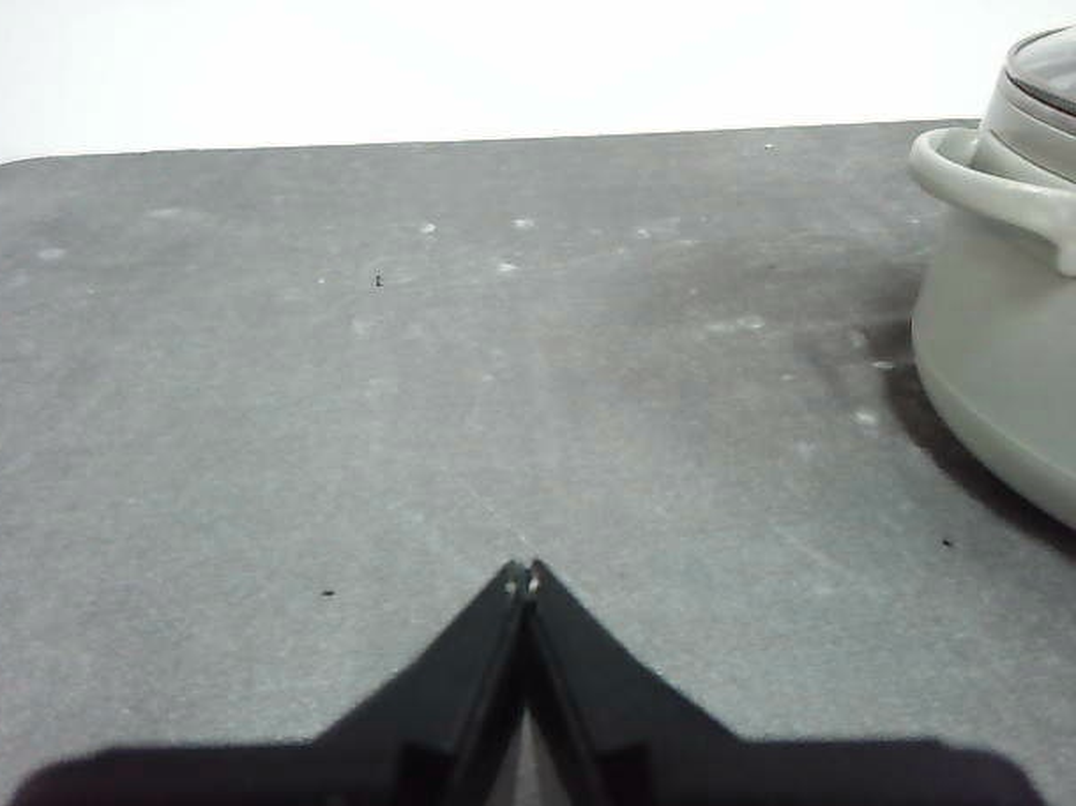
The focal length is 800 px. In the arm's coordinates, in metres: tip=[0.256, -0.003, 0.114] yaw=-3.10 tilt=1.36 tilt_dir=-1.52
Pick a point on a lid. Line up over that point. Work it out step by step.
Lid: at (1043, 62)
Going straight down, the gripper lands: below the picture
Offset right in the picture ≈ 0.190 m
Offset up in the picture ≈ 0.222 m
Picture right, in the arm's axes = (cos(yaw), sin(yaw)) = (cos(-3.10), sin(-3.10)) = (-0.999, -0.042)
Picture up, in the arm's axes = (-sin(yaw), cos(yaw)) = (0.042, -0.999)
Move = offset right * picture right + offset up * picture up = 0.190 * (-0.999, -0.042) + 0.222 * (0.042, -0.999) = (-0.180, -0.230) m
Goal = tip + move = (0.256, -0.003) + (-0.180, -0.230) = (0.076, -0.233) m
Distance to move = sqrt((-0.180)^2 + (-0.230)^2) = 0.292 m
Already lined up (within 0.02 m)? 0.292 >= 0.02, so no
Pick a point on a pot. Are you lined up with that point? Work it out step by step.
Pot: at (995, 310)
Going straight down, the gripper lands: below the picture
Offset right in the picture ≈ 0.161 m
Offset up in the picture ≈ 0.155 m
Picture right, in the arm's axes = (cos(yaw), sin(yaw)) = (cos(-3.10), sin(-3.10)) = (-0.999, -0.042)
Picture up, in the arm's axes = (-sin(yaw), cos(yaw)) = (0.042, -0.999)
Move = offset right * picture right + offset up * picture up = 0.161 * (-0.999, -0.042) + 0.155 * (0.042, -0.999) = (-0.154, -0.162) m
Goal = tip + move = (0.256, -0.003) + (-0.154, -0.162) = (0.102, -0.165) m
Distance to move = sqrt((-0.154)^2 + (-0.162)^2) = 0.224 m
Lined up (within 0.02 m)? 0.224 >= 0.02, so no
